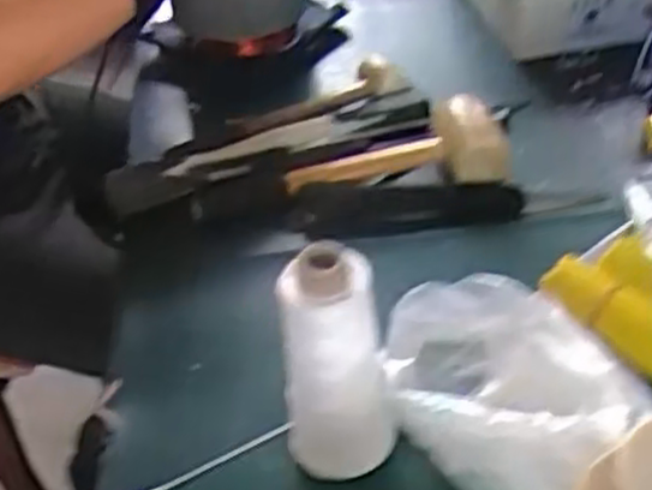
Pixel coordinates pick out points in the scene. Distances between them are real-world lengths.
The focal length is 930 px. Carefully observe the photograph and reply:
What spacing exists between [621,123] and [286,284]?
1.601ft

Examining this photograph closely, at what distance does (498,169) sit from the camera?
816mm

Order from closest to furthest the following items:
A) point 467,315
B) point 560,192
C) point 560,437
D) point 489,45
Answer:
point 560,437, point 467,315, point 560,192, point 489,45

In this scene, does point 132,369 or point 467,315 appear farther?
point 132,369

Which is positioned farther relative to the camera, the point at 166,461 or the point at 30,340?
the point at 30,340

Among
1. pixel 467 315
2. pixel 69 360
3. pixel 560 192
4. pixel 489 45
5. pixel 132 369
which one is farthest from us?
pixel 69 360

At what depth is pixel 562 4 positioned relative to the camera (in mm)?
908

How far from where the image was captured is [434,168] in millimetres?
816

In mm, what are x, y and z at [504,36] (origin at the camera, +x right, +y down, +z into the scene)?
(182, -212, 938)

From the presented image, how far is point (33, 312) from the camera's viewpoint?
1.136m

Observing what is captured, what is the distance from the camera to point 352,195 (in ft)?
2.701

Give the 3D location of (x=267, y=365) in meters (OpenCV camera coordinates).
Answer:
(-0.044, 0.091, 0.703)

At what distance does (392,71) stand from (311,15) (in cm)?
19.6

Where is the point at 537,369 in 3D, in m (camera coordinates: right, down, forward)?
(0.138, 0.081, 0.607)

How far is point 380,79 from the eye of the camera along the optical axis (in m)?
0.900

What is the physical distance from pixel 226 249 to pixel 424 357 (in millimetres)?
256

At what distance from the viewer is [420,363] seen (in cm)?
63.1

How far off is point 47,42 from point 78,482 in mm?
866

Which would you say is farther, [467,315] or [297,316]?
[467,315]

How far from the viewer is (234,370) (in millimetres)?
713

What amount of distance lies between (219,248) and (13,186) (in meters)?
0.415

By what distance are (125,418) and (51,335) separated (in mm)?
490

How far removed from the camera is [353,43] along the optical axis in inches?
41.20
